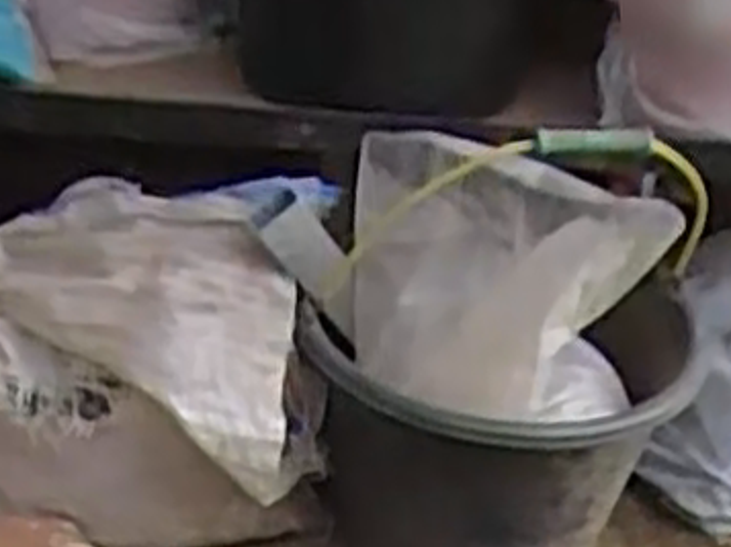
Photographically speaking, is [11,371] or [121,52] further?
[121,52]

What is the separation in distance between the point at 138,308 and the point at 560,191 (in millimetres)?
294

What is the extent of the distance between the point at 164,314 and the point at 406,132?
205mm

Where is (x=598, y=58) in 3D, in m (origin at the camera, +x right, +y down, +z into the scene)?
(0.169, -0.155, 1.062)

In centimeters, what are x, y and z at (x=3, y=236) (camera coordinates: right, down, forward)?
(-24.9, -2.5, 100.6)

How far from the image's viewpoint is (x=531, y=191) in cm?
100.2

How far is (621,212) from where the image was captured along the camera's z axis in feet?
3.315

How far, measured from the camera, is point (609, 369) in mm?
1121

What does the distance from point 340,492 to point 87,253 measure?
275 millimetres

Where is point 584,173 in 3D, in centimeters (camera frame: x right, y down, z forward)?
(14.6, -6.7, 97.9)

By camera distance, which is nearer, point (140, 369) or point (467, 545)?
point (140, 369)

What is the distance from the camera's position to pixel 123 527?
1.029 meters

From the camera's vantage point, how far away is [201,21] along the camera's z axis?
43.72 inches

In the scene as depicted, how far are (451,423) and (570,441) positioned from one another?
3.08 inches

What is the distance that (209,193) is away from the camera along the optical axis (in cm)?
100.9

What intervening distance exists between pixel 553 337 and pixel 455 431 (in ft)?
0.291

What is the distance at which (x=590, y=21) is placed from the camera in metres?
1.025

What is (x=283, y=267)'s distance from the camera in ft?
3.219

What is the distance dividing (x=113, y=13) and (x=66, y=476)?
329mm

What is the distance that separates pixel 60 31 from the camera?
1.040m

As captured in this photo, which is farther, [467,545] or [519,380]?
[467,545]
